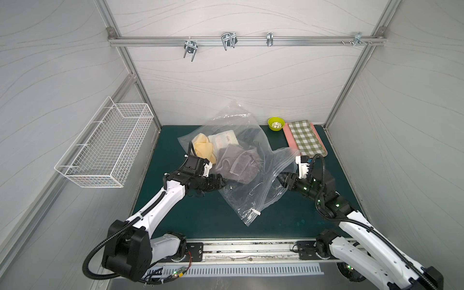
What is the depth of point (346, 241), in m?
0.627
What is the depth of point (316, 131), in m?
1.197
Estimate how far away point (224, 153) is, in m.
0.977
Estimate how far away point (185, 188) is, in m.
0.579
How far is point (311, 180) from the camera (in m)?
0.591
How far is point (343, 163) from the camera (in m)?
1.110
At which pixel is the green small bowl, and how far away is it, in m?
(275, 123), 1.214 m
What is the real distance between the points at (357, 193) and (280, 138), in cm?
53.0
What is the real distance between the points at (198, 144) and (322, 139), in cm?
80.3
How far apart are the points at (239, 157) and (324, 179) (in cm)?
45.0
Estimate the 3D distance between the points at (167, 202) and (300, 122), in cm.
102.8
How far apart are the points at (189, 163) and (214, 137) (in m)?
0.464
